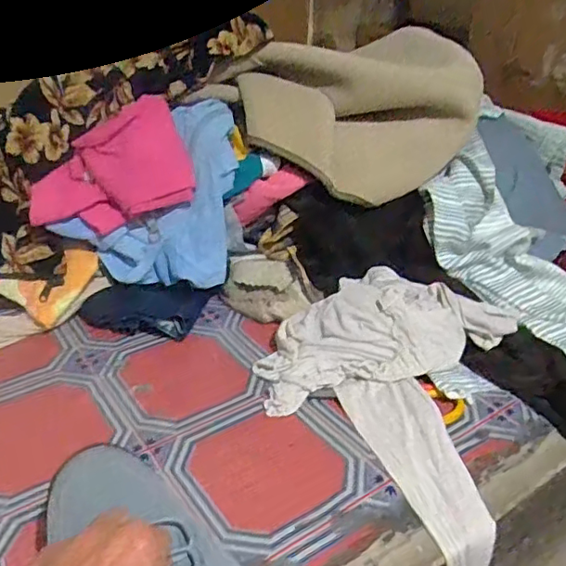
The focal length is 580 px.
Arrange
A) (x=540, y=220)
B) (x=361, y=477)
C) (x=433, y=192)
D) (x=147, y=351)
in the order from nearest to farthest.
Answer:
1. (x=361, y=477)
2. (x=147, y=351)
3. (x=433, y=192)
4. (x=540, y=220)

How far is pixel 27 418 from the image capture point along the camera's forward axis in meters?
0.699

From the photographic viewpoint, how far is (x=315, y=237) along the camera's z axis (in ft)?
2.601

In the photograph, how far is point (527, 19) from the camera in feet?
4.355

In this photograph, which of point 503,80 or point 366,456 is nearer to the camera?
point 366,456

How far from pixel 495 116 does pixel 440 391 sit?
0.474m

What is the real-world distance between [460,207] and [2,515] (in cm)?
63.4

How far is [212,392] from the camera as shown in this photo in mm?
637

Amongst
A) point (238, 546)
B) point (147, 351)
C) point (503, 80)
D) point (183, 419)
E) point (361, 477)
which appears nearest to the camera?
point (238, 546)

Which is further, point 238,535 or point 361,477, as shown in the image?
point 361,477

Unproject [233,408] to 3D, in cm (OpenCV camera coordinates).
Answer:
(-5.3, 13.4, 61.5)

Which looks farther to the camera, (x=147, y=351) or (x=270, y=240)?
(x=270, y=240)

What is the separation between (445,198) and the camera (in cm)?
77.4

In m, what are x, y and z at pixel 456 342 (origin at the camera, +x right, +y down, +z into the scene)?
(0.201, 0.070, 0.671)

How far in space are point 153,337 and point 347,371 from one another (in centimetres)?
24.3

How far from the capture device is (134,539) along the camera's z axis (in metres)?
0.295

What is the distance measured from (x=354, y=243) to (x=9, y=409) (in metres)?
0.480

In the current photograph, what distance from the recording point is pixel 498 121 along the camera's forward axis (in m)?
0.880

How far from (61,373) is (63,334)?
0.098 meters

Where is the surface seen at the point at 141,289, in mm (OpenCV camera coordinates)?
(-194, 8, 794)

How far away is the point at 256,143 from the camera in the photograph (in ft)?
2.557

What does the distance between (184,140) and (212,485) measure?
0.420 m

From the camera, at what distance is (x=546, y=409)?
0.615 m
